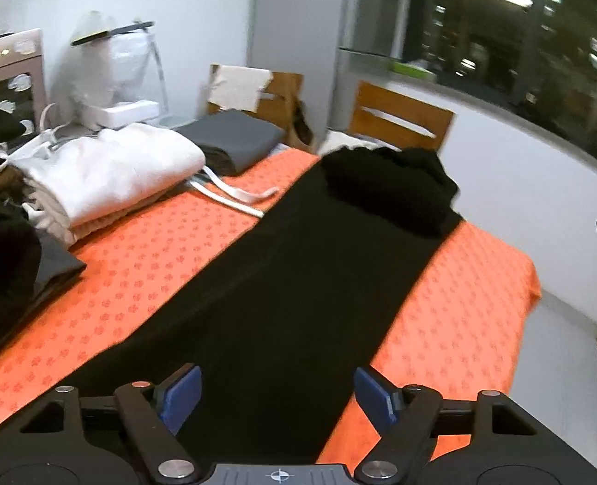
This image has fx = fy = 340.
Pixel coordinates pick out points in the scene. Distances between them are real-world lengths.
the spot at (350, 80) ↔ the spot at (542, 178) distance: 111.9cm
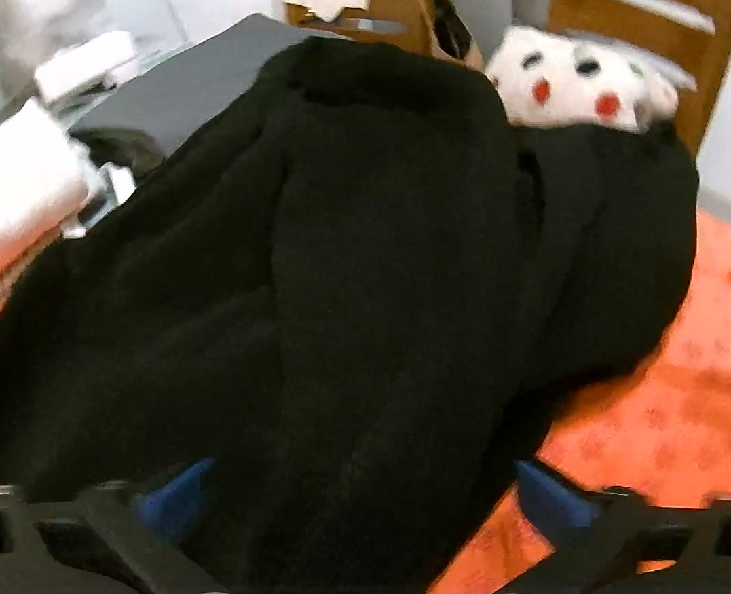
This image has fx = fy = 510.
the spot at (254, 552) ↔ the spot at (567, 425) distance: 13.2cm
